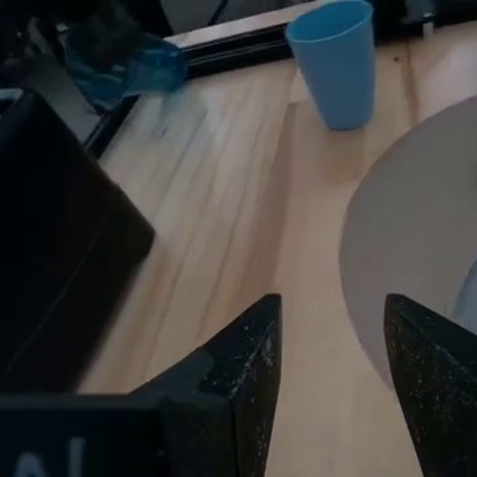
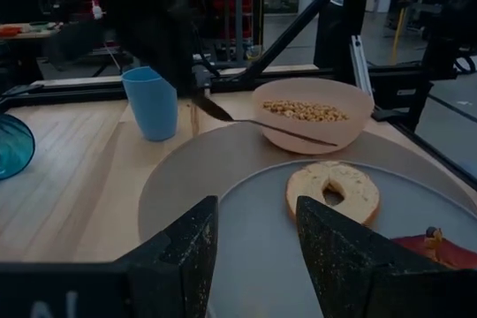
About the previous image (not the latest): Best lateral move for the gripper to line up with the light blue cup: right.
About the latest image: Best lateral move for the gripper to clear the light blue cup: right.
